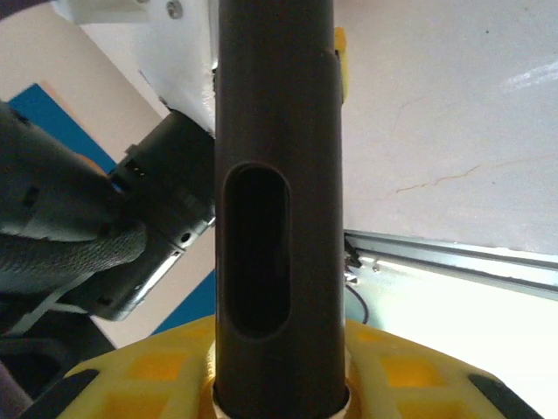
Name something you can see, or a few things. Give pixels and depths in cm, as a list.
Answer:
- aluminium rail [454,262]: 34.1 cm
- dark brown brush handle [275,130]: 5.1 cm

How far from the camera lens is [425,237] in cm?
34.5

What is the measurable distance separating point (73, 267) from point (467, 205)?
0.874ft

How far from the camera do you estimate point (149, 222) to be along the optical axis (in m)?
0.159

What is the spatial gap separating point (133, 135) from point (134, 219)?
65.9 centimetres

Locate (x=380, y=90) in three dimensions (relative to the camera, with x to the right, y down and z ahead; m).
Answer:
(0.072, -0.085, 0.244)

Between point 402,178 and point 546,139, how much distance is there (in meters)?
0.121

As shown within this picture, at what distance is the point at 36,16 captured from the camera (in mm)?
661

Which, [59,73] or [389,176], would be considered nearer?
[389,176]

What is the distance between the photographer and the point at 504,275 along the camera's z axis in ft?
0.982

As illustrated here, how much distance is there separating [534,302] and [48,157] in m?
0.363

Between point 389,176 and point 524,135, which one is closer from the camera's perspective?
point 524,135

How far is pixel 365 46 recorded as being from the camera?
0.225m

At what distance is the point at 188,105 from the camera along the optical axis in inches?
6.04

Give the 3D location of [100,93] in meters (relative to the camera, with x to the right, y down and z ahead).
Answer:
(-0.373, -0.243, 0.709)

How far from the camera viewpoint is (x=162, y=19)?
122 mm

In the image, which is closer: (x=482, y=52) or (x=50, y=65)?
(x=482, y=52)

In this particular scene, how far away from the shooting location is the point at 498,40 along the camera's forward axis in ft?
0.549
